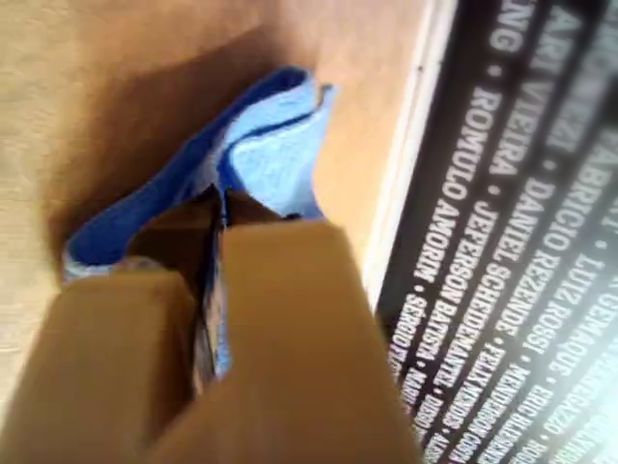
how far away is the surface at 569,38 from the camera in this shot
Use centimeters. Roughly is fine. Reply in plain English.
The camera is 48 cm from the surface at 569,38.

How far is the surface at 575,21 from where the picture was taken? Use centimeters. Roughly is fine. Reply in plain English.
47 cm, roughly.

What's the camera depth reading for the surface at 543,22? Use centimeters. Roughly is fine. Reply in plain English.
Depth: 49 cm.

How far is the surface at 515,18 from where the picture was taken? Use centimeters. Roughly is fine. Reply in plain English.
Close to 50 cm.

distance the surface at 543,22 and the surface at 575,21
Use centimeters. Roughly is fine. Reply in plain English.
It comes to 3 cm.

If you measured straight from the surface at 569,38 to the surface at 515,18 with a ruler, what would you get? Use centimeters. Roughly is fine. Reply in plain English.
About 5 cm.

